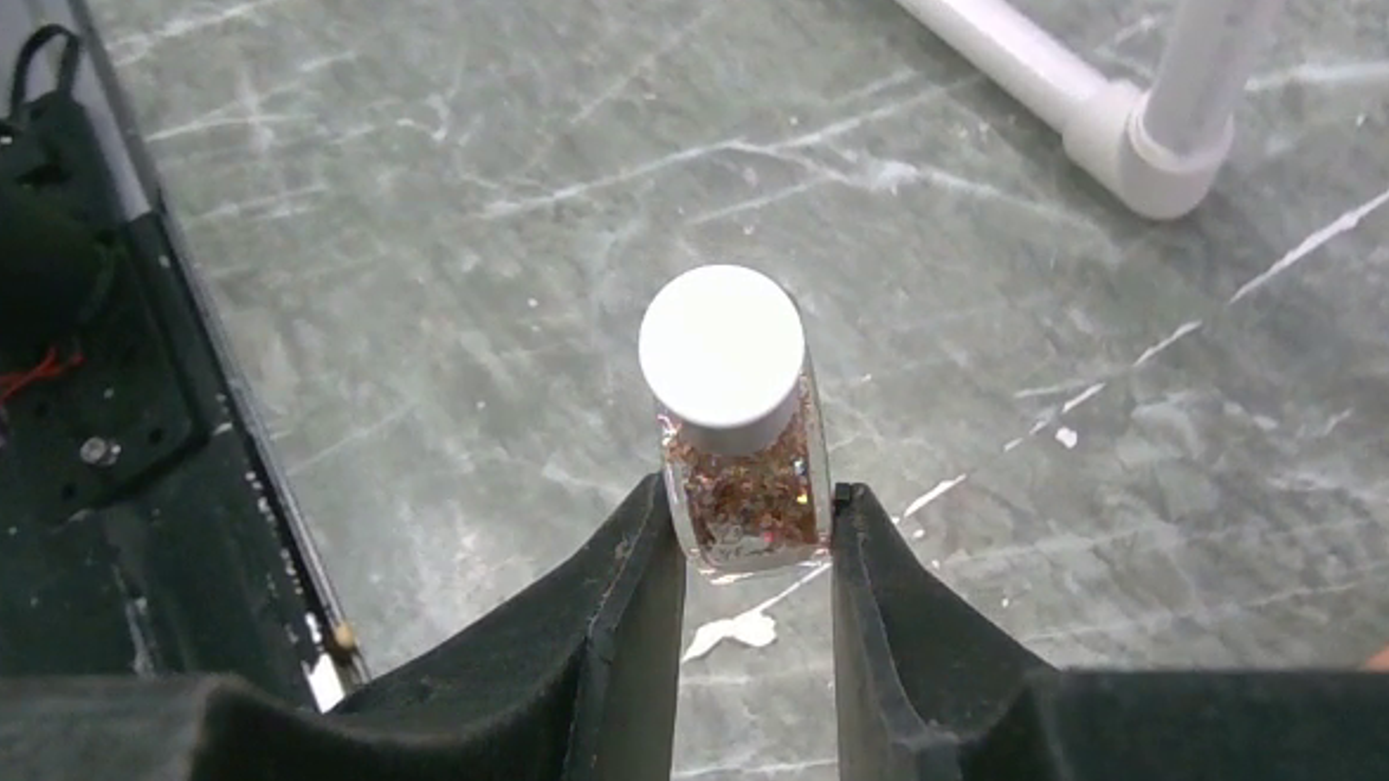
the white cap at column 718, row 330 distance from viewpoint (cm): 9.6
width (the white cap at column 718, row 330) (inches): 0.6
